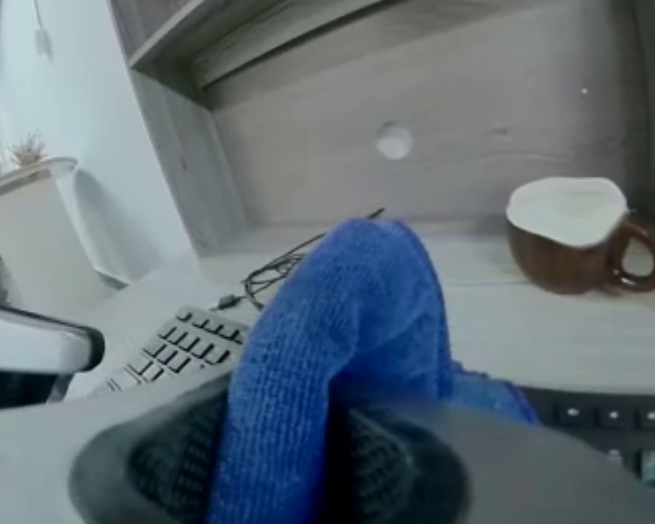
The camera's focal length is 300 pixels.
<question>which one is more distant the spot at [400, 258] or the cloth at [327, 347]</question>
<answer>The spot at [400, 258]</answer>
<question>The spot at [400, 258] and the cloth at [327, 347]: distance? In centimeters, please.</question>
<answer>4.2 centimeters</answer>
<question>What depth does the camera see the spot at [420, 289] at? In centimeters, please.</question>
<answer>11.4 centimeters</answer>
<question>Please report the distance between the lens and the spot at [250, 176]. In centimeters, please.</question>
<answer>51.9 centimeters</answer>
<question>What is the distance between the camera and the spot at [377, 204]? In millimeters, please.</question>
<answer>438 millimeters</answer>
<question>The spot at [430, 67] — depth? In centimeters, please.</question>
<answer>30.9 centimeters</answer>
